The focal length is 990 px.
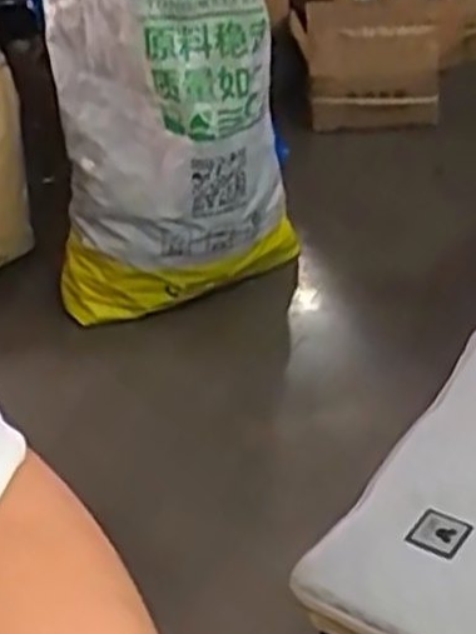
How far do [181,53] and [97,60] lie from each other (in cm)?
18.4

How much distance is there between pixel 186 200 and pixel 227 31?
0.286m

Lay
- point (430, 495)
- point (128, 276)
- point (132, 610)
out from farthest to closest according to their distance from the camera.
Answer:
point (128, 276)
point (430, 495)
point (132, 610)

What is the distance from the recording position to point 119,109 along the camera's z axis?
167.9cm

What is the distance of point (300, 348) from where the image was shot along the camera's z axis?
2.221 metres

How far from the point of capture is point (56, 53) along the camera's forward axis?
1742 mm

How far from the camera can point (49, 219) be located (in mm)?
2279

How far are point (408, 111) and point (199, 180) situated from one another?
1.047m

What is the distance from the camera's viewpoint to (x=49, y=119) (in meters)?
2.174

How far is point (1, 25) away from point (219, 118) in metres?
0.897

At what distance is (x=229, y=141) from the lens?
5.347ft

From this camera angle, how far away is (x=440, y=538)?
0.686m

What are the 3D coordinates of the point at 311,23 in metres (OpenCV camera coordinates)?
(0.194, -0.778, 2.609)

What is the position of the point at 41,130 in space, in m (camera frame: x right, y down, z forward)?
(-0.421, -0.403, 2.177)

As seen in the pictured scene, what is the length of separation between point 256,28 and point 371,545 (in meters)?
1.038

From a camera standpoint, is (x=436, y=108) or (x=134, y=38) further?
(x=436, y=108)

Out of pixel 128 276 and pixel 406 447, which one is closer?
pixel 406 447

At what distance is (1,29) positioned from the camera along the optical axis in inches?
88.90

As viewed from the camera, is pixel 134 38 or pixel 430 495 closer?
pixel 430 495

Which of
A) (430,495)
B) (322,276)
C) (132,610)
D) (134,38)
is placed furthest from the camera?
(322,276)

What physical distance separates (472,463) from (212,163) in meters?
0.973

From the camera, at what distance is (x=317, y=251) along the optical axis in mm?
2309

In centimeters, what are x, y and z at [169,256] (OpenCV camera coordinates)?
(-12.3, -10.9, 181.4)
